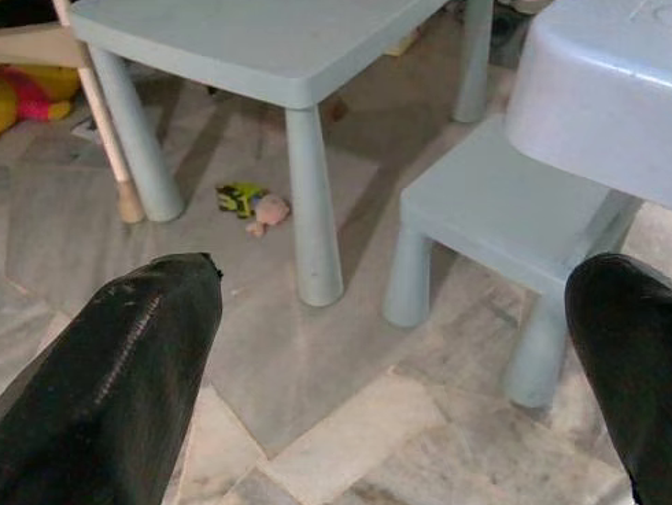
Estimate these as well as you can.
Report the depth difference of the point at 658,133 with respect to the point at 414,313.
approx. -75.8 cm
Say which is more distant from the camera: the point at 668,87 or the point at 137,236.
the point at 137,236
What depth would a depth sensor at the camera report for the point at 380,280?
approx. 100.6 cm
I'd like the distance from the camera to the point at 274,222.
approx. 111.4 cm
